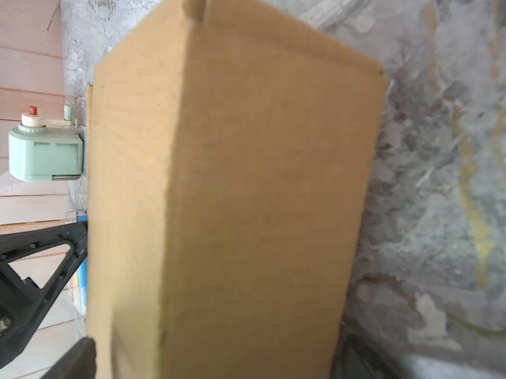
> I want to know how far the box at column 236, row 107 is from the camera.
The box at column 236, row 107 appears at a camera distance of 56 mm.
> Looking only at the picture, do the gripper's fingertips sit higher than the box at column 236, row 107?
No.
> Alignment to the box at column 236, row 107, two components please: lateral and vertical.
To face the box at column 236, row 107 head-on, the hand should translate 5 mm to the right and 74 mm up.
